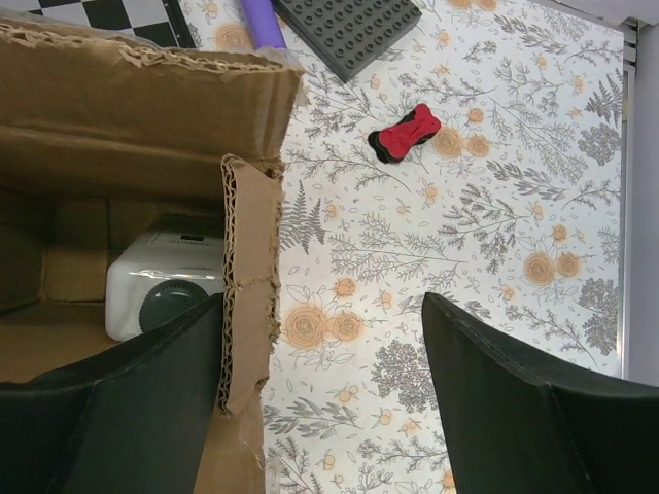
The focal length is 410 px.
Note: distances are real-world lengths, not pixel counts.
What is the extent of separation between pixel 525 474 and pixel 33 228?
1.220 ft

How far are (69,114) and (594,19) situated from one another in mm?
691

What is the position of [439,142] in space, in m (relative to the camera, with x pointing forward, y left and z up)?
(0.465, -0.126, 0.126)

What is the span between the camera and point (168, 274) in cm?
21.2

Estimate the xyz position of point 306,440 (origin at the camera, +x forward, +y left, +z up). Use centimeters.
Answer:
(38.1, 2.2, -17.9)

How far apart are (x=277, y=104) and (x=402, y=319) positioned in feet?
1.05

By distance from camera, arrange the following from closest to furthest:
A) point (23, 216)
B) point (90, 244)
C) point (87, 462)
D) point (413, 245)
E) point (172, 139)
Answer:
1. point (87, 462)
2. point (172, 139)
3. point (23, 216)
4. point (90, 244)
5. point (413, 245)

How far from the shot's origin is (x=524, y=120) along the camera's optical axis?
19.53 inches

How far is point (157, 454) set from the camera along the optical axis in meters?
0.09

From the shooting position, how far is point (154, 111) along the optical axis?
0.461 feet

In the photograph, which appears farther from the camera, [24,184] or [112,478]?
[24,184]

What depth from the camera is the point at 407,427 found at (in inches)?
15.89

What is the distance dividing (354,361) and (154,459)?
328 mm

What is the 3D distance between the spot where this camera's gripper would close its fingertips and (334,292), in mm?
262

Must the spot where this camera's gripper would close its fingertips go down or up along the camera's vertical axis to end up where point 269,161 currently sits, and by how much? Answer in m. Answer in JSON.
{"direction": "up", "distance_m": 0.057}

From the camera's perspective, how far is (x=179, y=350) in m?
0.10

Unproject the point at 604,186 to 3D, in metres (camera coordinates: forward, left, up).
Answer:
(0.506, -0.348, 0.082)

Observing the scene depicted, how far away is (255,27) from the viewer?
0.41 meters

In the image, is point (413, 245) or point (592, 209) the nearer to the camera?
point (413, 245)

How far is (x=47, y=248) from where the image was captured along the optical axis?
339 millimetres

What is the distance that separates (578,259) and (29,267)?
1.839ft

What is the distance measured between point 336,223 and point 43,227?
0.852ft

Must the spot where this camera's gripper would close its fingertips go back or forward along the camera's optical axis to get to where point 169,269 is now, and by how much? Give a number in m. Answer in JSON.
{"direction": "forward", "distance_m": 0.065}

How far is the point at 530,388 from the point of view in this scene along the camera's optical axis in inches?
2.76

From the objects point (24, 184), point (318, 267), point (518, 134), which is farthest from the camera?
point (518, 134)

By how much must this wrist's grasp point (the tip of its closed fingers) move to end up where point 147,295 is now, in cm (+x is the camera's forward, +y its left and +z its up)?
(5.2, 9.0, -0.3)

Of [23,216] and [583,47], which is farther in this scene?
[583,47]
